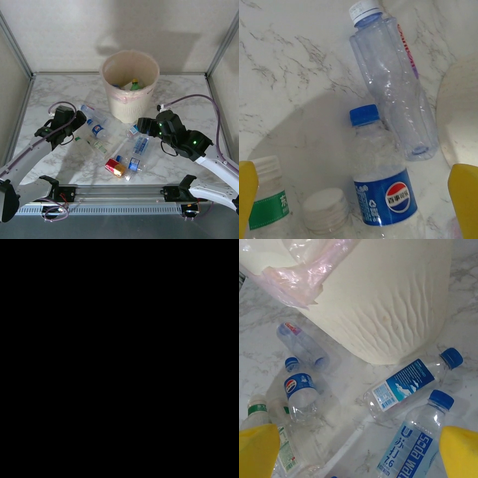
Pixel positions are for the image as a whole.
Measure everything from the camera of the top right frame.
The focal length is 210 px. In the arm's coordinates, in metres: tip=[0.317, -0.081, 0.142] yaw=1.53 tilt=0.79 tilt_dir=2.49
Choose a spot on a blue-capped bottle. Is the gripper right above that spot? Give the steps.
Blue-capped bottle: pixel (380, 178)
Going straight down, the gripper lands at: (286, 149)
Error right in the image ≈ 0.074 m
Error up in the image ≈ -0.024 m
Image right, in the arm's axes = (cos(yaw), sin(yaw)) = (cos(1.53), sin(1.53)) = (0.041, 0.999)
Image up, in the arm's axes = (-sin(yaw), cos(yaw)) = (-0.999, 0.041)
Move = error right * image right + error up * image up = 0.074 * (0.041, 0.999) + (-0.024) * (-0.999, 0.041) = (0.027, 0.073) m
Target = tip + move = (0.317, -0.081) + (0.027, 0.073) = (0.344, -0.008) m
Distance to move = sqrt(0.027^2 + 0.073^2) = 0.078 m
Lined up (within 0.02 m)? 0.078 >= 0.02, so no
